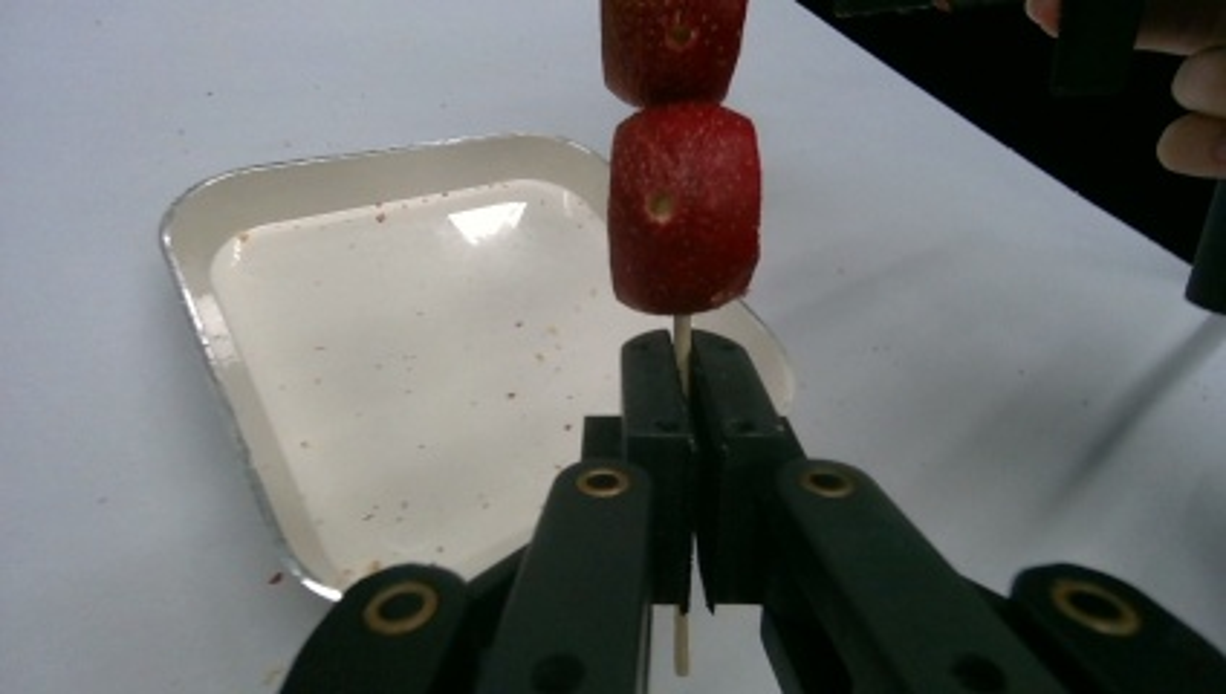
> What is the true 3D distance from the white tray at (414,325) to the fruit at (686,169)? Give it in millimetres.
About 131 mm.
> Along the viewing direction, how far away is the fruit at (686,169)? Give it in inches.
Close to 3.1 in.
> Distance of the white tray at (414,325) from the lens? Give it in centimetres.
Roughly 19.0 cm from the viewpoint.
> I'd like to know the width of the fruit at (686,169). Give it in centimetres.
About 2.0 cm across.
